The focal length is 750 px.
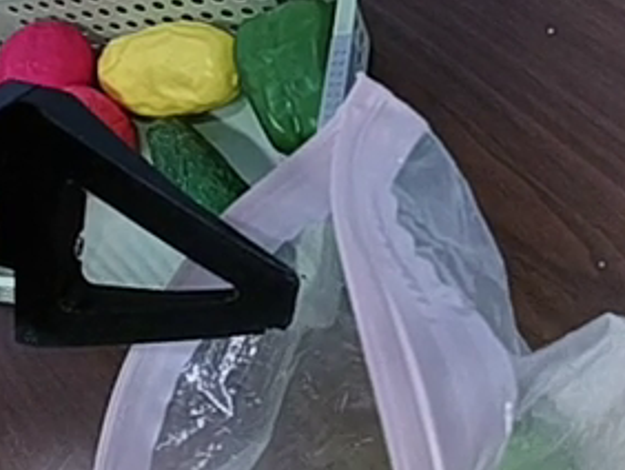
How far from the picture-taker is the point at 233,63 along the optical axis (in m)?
0.449

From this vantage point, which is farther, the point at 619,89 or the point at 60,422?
the point at 60,422

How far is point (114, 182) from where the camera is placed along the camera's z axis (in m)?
0.169

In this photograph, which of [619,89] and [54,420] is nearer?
[619,89]

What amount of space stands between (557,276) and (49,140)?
0.953 feet

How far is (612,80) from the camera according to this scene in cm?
41.0

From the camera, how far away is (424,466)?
0.085m

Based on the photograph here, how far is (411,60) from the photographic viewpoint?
461 mm

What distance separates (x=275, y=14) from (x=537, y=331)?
0.225 meters

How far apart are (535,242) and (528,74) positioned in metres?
0.108

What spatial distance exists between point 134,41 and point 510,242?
27.1 centimetres

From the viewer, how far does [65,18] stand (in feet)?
1.645

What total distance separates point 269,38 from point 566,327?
0.225 metres

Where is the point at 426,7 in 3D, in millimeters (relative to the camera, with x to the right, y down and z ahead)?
(74, -148, 473)

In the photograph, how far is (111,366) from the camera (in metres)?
0.451

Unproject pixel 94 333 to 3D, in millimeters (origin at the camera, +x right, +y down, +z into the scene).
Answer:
(-56, 26, 187)

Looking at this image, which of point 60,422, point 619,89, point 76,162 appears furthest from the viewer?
point 60,422

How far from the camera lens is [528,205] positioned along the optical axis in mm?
402

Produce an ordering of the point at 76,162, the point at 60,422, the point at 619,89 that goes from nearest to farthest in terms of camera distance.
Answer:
the point at 76,162, the point at 619,89, the point at 60,422

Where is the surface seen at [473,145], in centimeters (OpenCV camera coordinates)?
(9.3, -5.2, 42.7)

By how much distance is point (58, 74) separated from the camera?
18.77 inches

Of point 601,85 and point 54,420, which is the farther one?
point 54,420

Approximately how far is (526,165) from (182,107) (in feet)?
0.698
